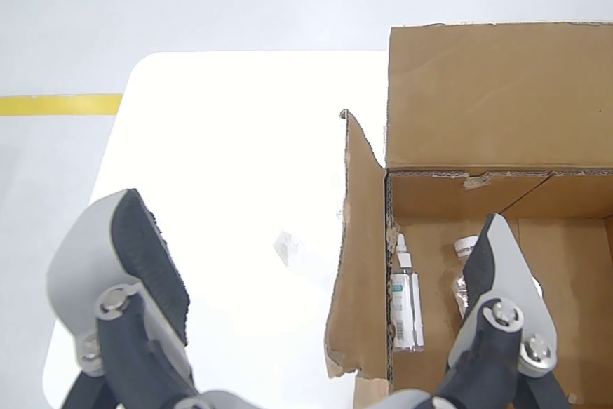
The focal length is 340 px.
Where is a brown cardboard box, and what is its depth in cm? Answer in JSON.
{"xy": [596, 136], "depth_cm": 28.0}
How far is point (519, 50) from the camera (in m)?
0.258
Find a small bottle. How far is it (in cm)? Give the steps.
Pixel: (405, 285)
Edge pixels: (399, 233), (409, 352)
Apparent size = √((409 − 399)² + (352 − 233)²) = 119 px
True size ≈ 14.3 cm
Distance = focal length × true size ÷ apparent size = 340 × 14.3 ÷ 119 = 40.9 cm
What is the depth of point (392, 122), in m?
0.302
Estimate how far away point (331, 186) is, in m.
0.491
